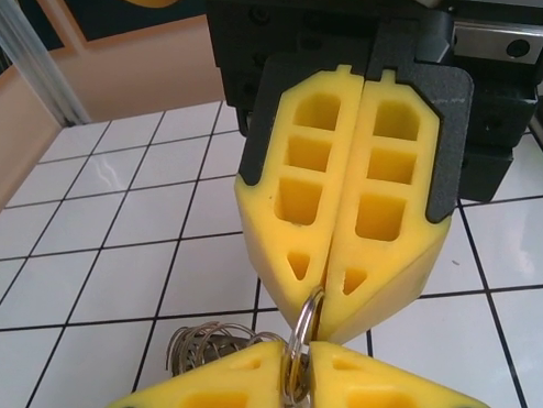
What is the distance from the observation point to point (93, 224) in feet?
1.804

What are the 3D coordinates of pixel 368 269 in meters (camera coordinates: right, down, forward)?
(0.021, 0.014, 0.094)

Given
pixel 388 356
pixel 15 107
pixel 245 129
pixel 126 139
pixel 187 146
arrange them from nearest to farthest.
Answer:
pixel 245 129 < pixel 388 356 < pixel 187 146 < pixel 126 139 < pixel 15 107

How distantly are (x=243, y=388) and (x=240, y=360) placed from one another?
0.010 metres

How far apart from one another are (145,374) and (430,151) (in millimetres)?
353

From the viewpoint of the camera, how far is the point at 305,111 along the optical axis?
111 mm

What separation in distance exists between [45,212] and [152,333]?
0.290 meters

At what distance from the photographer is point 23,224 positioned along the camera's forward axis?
1.932 ft

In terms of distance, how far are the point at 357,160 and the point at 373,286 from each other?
0.097 feet

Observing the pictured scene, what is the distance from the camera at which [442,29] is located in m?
0.111

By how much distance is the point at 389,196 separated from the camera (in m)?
0.098

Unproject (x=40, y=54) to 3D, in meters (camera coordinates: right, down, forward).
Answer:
(-0.392, -0.254, 0.750)

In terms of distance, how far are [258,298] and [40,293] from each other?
0.839 ft

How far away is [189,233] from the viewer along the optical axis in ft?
1.618

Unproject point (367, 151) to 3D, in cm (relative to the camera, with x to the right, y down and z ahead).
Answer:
(2.3, -1.2, 10.2)

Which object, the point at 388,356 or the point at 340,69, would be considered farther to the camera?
the point at 388,356

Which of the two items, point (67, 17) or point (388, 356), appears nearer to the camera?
point (388, 356)

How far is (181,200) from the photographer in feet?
1.771

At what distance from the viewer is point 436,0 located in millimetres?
123

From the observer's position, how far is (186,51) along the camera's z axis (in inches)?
28.81

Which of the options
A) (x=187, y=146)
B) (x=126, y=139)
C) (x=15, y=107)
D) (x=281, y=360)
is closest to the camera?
(x=281, y=360)

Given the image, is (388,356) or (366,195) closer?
(366,195)

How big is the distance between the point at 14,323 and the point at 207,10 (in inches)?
17.90
